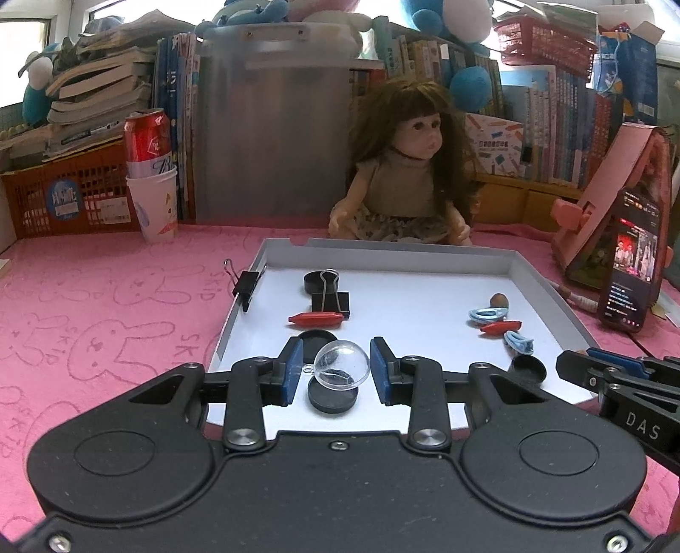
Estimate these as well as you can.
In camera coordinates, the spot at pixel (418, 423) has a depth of 7 cm.
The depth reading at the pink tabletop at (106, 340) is 22 cm.
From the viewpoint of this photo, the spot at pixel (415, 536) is 3 cm away.
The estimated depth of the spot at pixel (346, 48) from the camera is 39 cm.
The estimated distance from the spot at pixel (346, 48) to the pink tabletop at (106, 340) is 48 cm.
